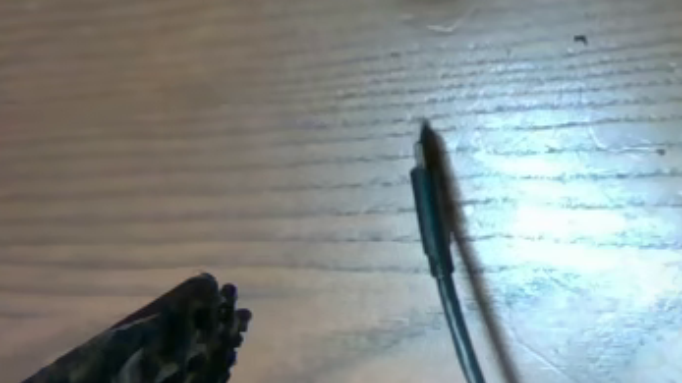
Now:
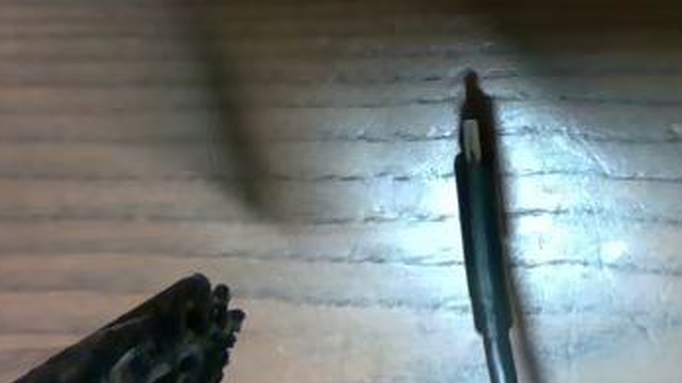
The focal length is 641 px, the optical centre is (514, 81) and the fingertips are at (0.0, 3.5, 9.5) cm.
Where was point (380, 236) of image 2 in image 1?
[377, 223]
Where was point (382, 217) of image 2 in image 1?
[377, 210]
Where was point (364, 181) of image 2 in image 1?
[363, 187]
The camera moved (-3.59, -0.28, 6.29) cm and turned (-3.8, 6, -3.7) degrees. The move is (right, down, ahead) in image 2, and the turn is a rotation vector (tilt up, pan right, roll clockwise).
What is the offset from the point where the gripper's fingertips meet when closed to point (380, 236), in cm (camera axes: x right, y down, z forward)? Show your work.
Match in image 1: (377, 223)
Lens distortion: small
Without the rotation = (377, 223) rotated by (3.8, -6, 3.7) degrees = (299, 171)
Disparity in x = 299 - 380 = -81 px
Pixels from centre = 299 - 514 = -215 px
Depth = (focal length * move right - pixels from centre * move ahead) / disparity = (641 * (-3.59) - (-215) * 6.29) / (-81) = (-2301.19 - (-1352.35)) / (-81) = -948.84 / (-81) = 11.7 cm
Right of the camera = (x - centre x) * depth / focal length = (380 - 514) * 11.7 / 641 = -2.4 cm
Down from the camera = (y - centre y) * depth / focal length = (236 - 81) * 11.7 / 641 = 2.8 cm
Offset = (right, down, depth) - fingertips = (-2.4, 2.8, 11.7) - (0.0, 3.5, 9.5) = (-2.4, -0.7, 2.2) cm
If I closed now, would that point be between the fingertips? no
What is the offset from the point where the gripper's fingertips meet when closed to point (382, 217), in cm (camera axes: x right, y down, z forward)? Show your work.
Match in image 1: (377, 210)
Lens distortion: small
Without the rotation = (377, 210) rotated by (3.8, -6, 3.7) degrees = (300, 158)
Disparity in x = 300 - 382 = -82 px
Pixels from centre = 300 - 514 = -214 px
Depth = (focal length * move right - pixels from centre * move ahead) / disparity = (641 * (-3.59) - (-214) * 6.29) / (-82) = (-2301.19 - (-1346.06)) / (-82) = -955.13 / (-82) = 11.6 cm
Right of the camera = (x - centre x) * depth / focal length = (382 - 514) * 11.6 / 641 = -2.4 cm
Down from the camera = (y - centre y) * depth / focal length = (217 - 81) * 11.6 / 641 = 2.5 cm
Offset = (right, down, depth) - fingertips = (-2.4, 2.5, 11.6) - (0.0, 3.5, 9.5) = (-2.4, -1.0, 2.1) cm
If I closed now, would that point be between the fingertips? no
